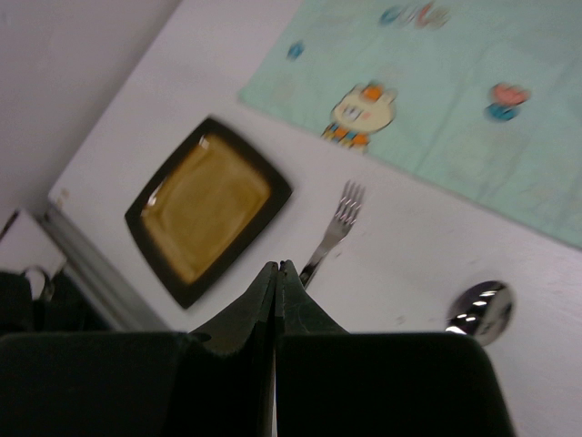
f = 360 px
Q: Give me the depth of the point at x=58, y=307. Reply in plain English.
A: The camera is 46.0 cm from the point at x=58, y=307.
Q: is the point at x=86, y=132 closer than 120 cm to the camera
A: Yes
Q: Give me the depth of the point at x=60, y=350. Reply in plain English.
A: I'd say 3.3 cm.
Q: What depth would a depth sensor at the camera report for the point at x=431, y=96? Reply in plain English.
A: 38.9 cm from the camera.
Q: camera distance: the point at x=309, y=148 less than the point at x=308, y=326?
A: No
Q: Give me the depth of the point at x=211, y=240. Reply in plain English.
A: Estimated at 44.5 cm.
Q: Q: distance between the point at x=308, y=326 and the point at x=86, y=132? Reply in plain English.
A: Best guess: 73.9 cm.
